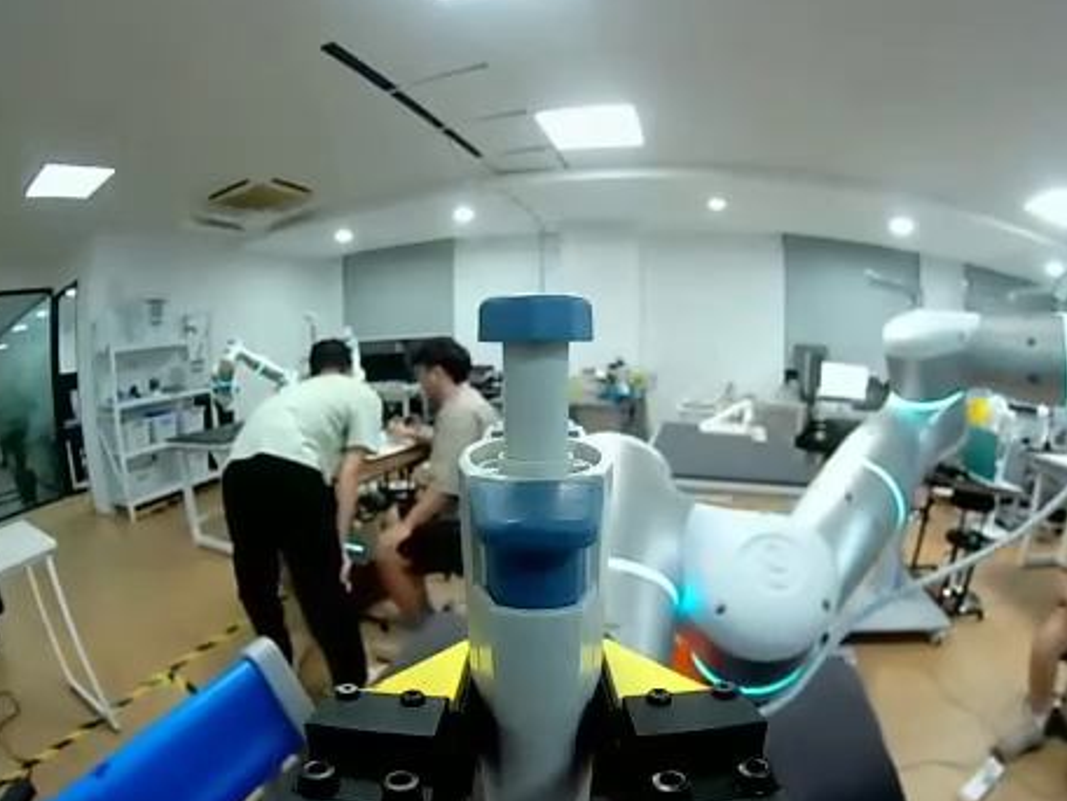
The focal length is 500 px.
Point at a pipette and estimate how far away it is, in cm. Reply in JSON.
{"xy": [537, 647], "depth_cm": 10.2}
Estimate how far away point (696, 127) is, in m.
2.488
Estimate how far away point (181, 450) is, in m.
2.728
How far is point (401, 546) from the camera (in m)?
1.754
